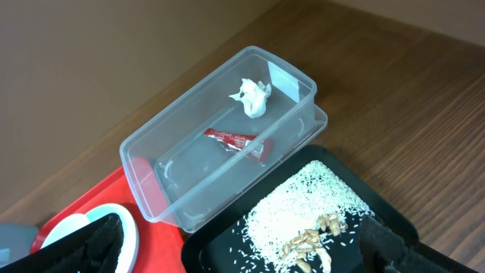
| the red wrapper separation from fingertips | 36 cm |
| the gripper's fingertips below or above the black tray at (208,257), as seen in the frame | Above |
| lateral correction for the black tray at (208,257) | Left |
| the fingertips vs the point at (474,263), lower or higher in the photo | Higher |
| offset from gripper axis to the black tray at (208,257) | Left: 5 cm and down: 26 cm |
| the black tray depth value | 38 cm |
